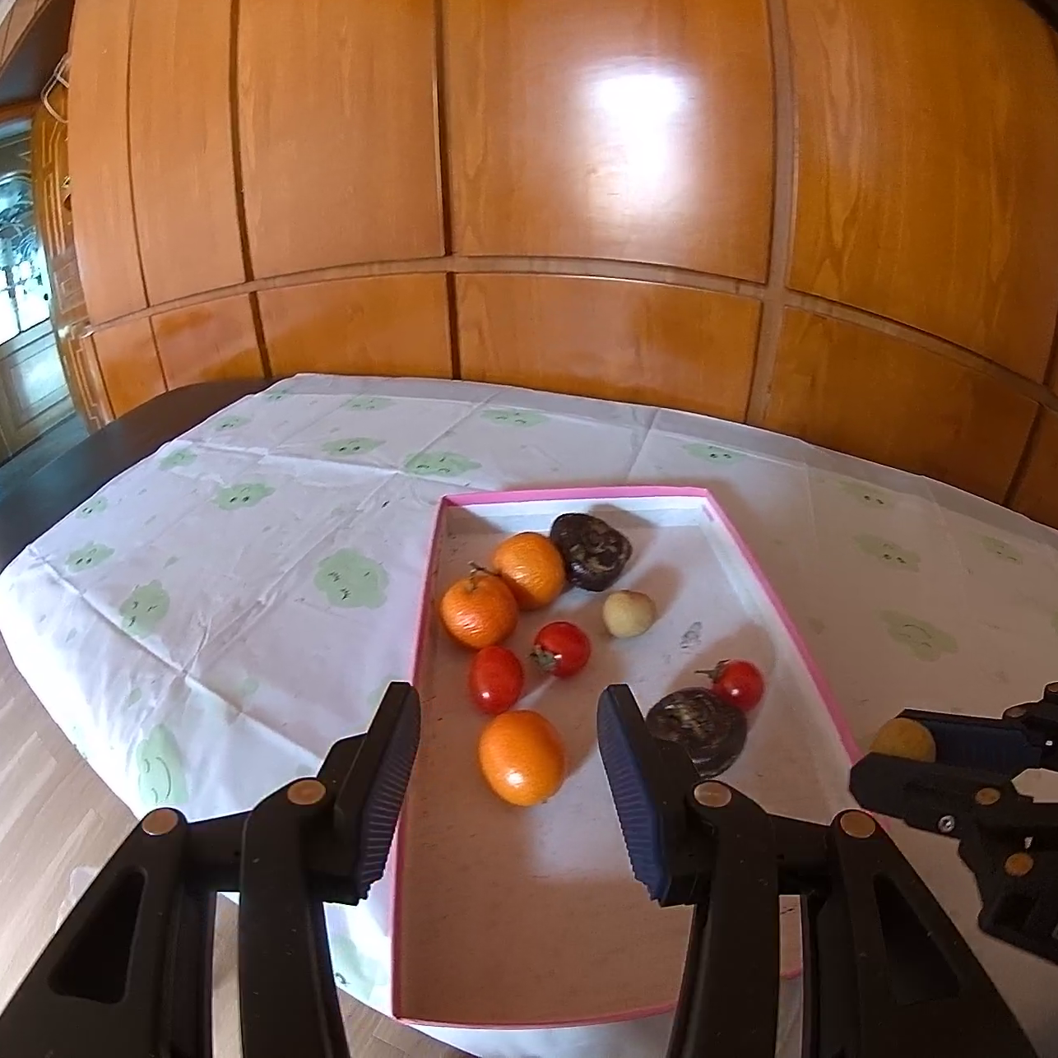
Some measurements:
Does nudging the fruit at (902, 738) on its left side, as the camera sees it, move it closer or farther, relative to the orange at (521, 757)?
farther
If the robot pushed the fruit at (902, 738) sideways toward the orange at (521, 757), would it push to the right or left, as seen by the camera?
left
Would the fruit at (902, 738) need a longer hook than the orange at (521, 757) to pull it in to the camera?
no
